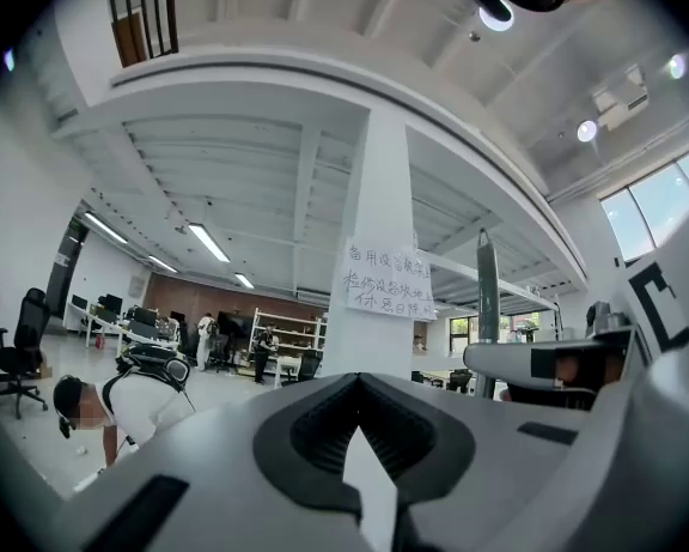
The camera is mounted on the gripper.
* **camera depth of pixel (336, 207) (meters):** 2.05
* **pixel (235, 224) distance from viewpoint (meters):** 2.49
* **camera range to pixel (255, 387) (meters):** 3.50
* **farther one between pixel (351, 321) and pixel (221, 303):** pixel (221, 303)
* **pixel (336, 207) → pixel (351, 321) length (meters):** 1.85
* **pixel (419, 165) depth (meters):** 1.09
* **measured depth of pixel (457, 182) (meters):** 1.14
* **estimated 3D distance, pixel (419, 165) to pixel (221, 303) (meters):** 5.50
